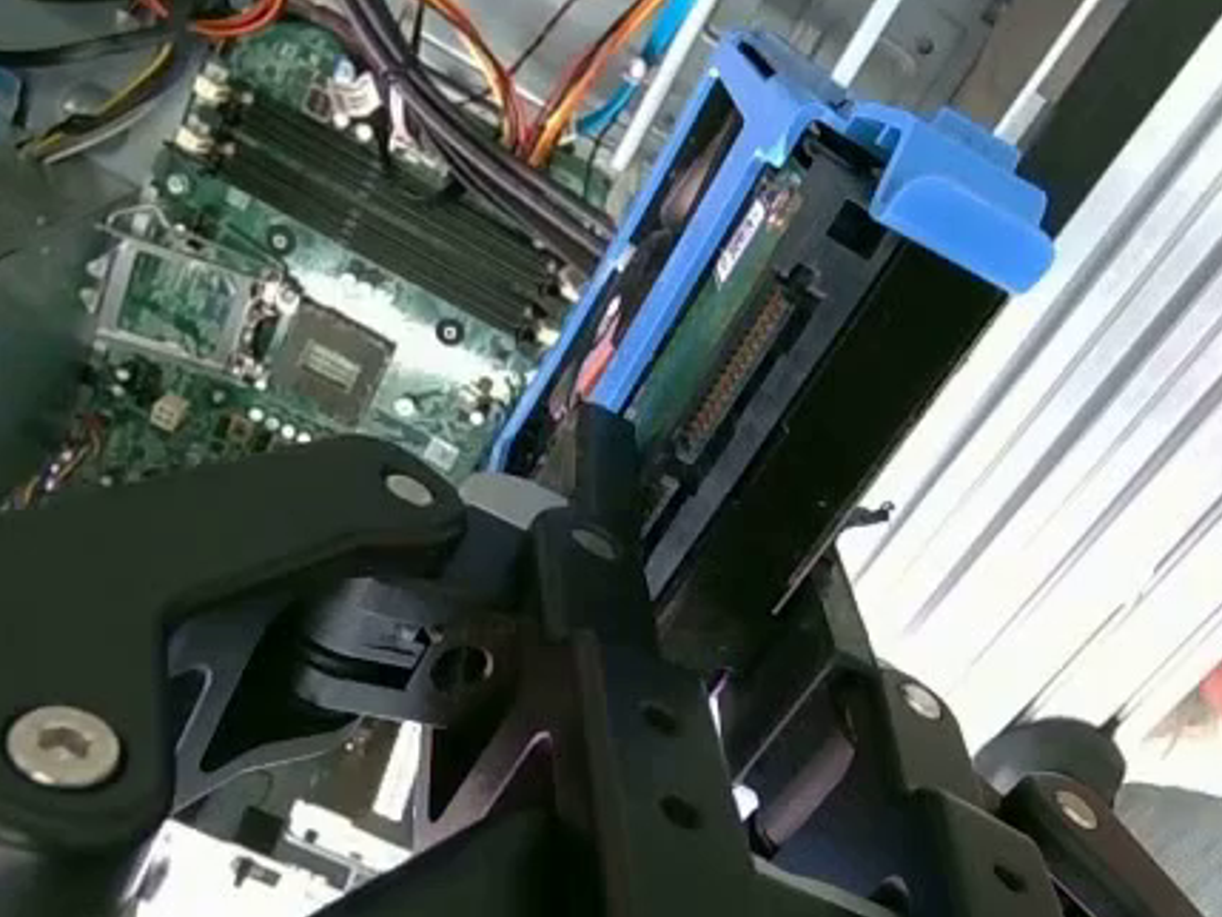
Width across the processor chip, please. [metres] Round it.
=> Roughly 0.04 m.
